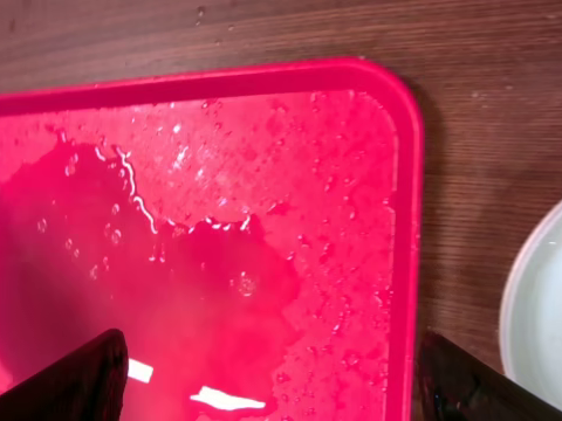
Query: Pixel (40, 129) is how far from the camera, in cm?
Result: The camera is 31.9 cm from pixel (40, 129).
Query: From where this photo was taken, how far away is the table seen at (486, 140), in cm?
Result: Around 21.2 cm.
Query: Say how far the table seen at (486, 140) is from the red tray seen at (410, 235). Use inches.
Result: Best guess: 2.6 in.
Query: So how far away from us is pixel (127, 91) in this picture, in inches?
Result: About 11.0 in from the camera.
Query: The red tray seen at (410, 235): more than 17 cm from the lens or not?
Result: yes
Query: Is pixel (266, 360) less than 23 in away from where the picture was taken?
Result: yes
